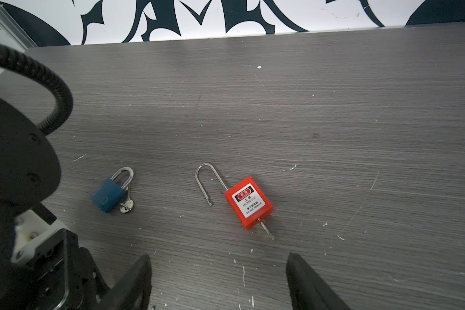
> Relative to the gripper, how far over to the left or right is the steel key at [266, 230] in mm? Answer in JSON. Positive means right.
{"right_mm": 55}
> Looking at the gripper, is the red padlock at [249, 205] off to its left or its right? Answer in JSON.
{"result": "right"}
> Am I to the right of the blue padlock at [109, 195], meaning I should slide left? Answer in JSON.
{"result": true}
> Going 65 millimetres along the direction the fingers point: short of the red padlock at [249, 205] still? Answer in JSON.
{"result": true}
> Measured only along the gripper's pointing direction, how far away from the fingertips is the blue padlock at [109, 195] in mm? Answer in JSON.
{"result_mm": 150}
